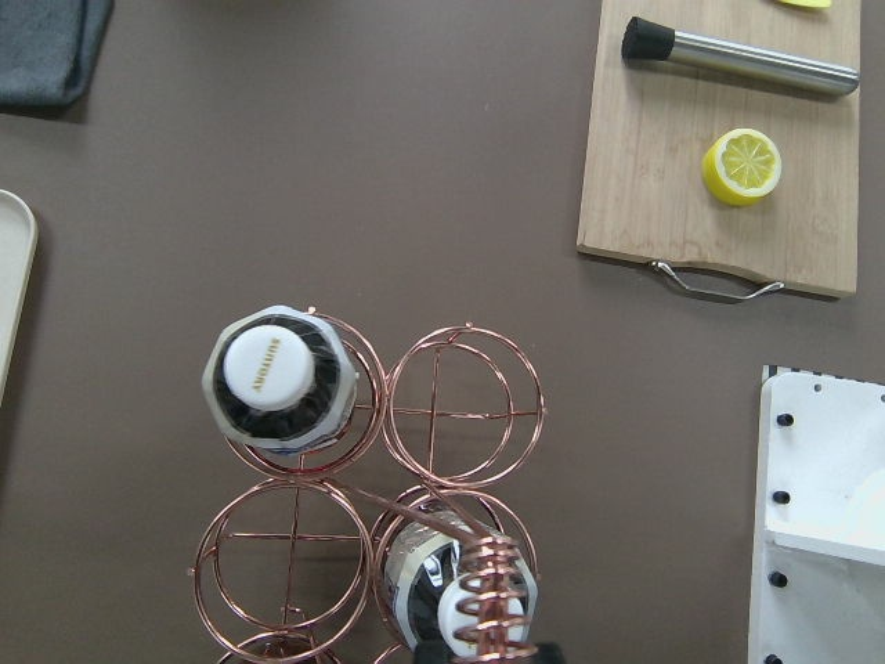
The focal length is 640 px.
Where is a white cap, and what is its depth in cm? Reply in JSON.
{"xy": [268, 363], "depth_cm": 25.3}
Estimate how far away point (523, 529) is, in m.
0.477
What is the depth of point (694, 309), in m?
0.523
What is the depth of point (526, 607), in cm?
28.2
